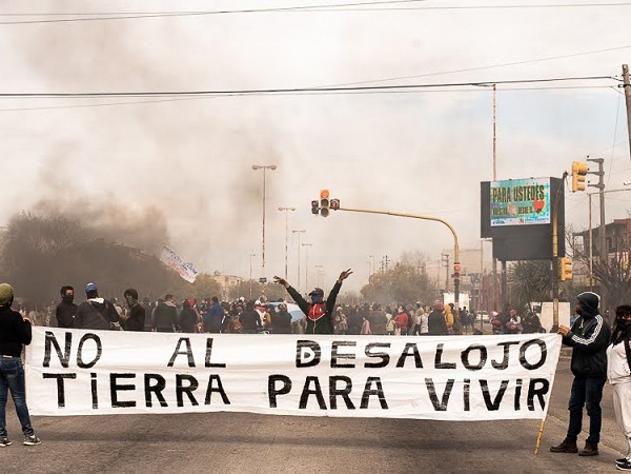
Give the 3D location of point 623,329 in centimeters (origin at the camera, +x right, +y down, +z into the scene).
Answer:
(297, 89, 902)

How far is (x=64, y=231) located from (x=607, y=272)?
98.7 ft

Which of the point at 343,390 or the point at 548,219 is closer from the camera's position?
the point at 343,390

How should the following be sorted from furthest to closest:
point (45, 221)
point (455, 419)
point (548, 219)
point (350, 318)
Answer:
point (548, 219) → point (45, 221) → point (350, 318) → point (455, 419)

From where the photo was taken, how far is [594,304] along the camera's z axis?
30.3ft

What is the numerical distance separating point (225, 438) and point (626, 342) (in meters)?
4.19

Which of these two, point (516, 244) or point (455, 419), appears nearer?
point (455, 419)

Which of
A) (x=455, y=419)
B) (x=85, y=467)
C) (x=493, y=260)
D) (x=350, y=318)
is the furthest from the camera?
(x=493, y=260)

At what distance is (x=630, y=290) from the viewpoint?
64205mm

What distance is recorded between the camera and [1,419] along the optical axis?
9079mm

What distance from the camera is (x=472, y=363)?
983 centimetres

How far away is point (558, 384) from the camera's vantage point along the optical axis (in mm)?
18489

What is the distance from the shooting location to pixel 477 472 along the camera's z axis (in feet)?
26.7

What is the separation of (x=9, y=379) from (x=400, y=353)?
159 inches

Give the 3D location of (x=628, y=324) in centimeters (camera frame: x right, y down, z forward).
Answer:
(301, 85, 899)

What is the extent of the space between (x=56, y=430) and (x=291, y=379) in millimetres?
2778

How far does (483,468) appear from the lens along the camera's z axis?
8382mm

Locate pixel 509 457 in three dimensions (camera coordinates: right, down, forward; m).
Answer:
(1.89, 2.15, 9.07)

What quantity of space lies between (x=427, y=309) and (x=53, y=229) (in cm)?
2652

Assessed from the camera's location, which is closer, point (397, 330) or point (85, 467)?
point (85, 467)

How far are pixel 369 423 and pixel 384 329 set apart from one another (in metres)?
22.1

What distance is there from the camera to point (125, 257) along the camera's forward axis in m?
53.1

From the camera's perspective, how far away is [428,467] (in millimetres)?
8368
